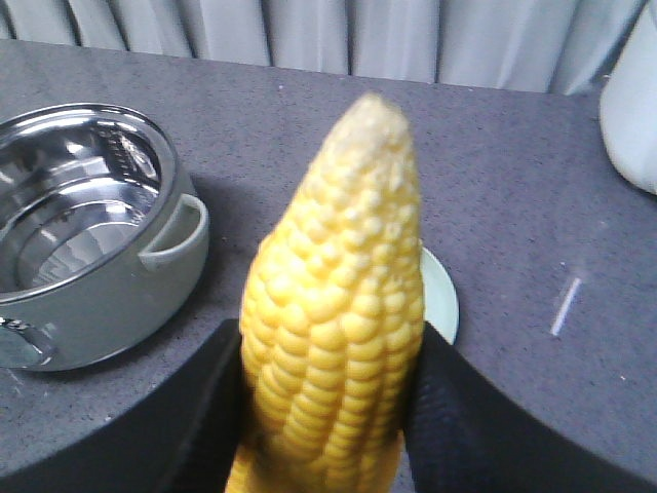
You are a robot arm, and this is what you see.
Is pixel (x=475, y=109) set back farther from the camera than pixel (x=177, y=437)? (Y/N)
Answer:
Y
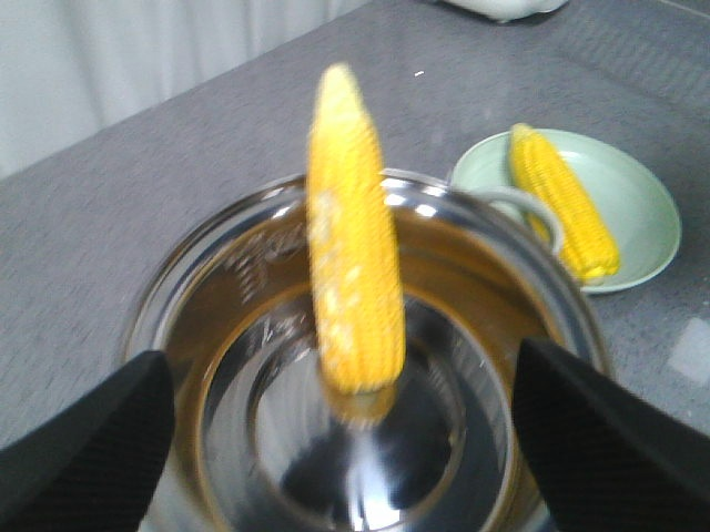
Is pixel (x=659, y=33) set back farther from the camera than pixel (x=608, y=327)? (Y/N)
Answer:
Y
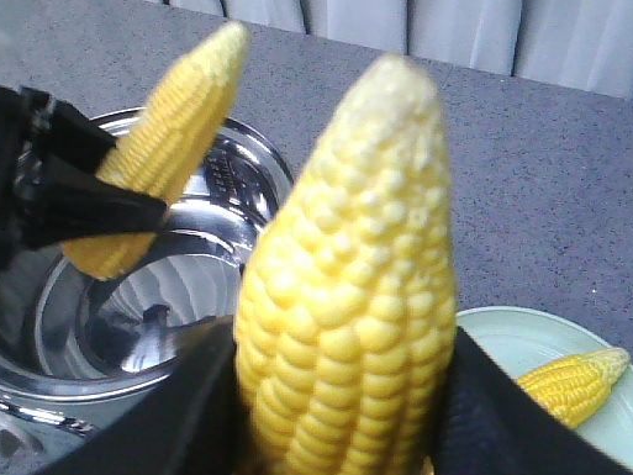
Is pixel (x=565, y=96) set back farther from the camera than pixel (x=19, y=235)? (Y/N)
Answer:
Y
